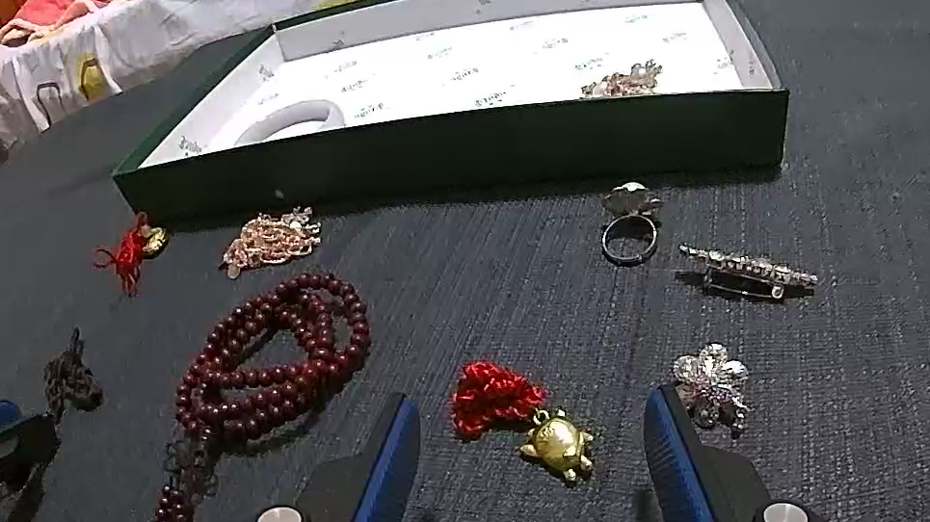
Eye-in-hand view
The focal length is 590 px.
How far should the jaws open to grab the red tassel charm at (x=489, y=395)?
Approx. 2.2 centimeters.
How far into the scene is the red tassel charm at (x=489, y=395), counting from the camera?
Approx. 15.1 centimeters.
